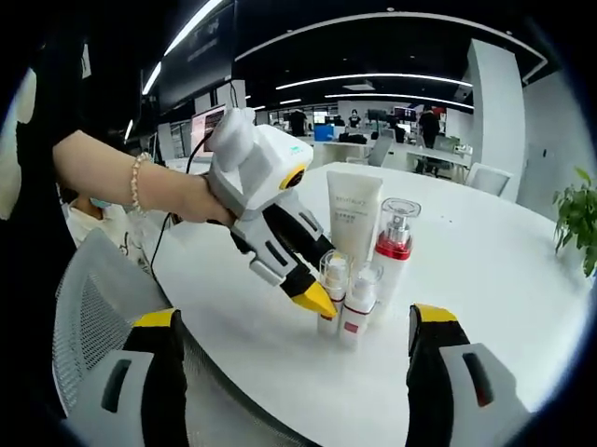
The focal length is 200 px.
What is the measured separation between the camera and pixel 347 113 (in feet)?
16.102

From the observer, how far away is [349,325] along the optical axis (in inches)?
7.15

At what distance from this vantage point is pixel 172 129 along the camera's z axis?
4.031m

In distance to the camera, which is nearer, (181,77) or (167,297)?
(167,297)

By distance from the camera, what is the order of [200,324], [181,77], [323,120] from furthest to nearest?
[323,120] > [181,77] > [200,324]

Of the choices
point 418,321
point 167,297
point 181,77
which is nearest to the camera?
point 418,321

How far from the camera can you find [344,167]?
3.618ft

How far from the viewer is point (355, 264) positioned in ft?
0.725

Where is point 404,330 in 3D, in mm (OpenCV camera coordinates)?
(150, 145, 213)

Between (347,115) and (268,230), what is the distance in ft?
19.409

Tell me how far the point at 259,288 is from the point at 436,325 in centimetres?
28.6

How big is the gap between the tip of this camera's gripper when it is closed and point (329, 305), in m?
0.063

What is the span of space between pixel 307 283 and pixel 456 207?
2.274 feet

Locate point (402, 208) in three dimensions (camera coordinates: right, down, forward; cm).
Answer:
(10.2, -1.6, 16.8)

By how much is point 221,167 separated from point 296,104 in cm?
586.5

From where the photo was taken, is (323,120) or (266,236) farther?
(323,120)

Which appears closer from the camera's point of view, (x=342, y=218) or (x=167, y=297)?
(x=342, y=218)

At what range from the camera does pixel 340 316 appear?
0.638ft

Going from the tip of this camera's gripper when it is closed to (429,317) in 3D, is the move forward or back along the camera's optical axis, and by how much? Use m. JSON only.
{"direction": "back", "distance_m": 0.053}

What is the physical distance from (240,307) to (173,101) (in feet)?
3.072

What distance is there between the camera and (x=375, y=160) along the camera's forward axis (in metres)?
1.996

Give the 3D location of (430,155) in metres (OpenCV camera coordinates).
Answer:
(1.647, -0.837, 1.889)

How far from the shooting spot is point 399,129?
343.6 centimetres

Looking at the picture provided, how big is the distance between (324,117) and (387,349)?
589.4 centimetres

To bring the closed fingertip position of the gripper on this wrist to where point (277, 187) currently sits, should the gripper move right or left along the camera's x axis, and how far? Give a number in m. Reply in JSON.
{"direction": "left", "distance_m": 0.025}

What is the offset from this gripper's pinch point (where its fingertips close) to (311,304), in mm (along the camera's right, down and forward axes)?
(4, 21, 49)

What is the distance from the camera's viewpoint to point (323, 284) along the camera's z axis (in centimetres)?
18.3
